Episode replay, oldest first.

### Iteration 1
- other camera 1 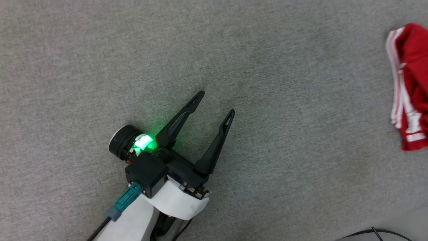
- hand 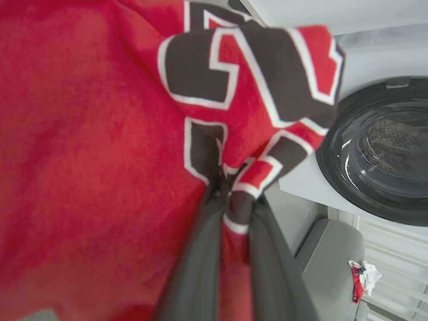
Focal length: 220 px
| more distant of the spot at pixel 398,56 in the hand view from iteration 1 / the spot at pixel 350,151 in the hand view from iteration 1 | spot at pixel 350,151 in the hand view from iteration 1 |
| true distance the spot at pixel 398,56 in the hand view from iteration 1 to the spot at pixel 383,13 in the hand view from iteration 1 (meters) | 0.135 |

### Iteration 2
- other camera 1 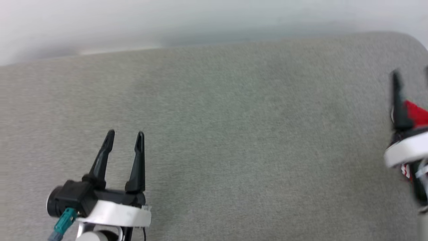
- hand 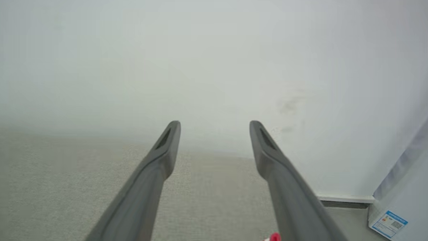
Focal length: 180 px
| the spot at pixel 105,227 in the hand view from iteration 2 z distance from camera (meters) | 0.055 |
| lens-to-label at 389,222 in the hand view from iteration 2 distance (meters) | 0.606 |
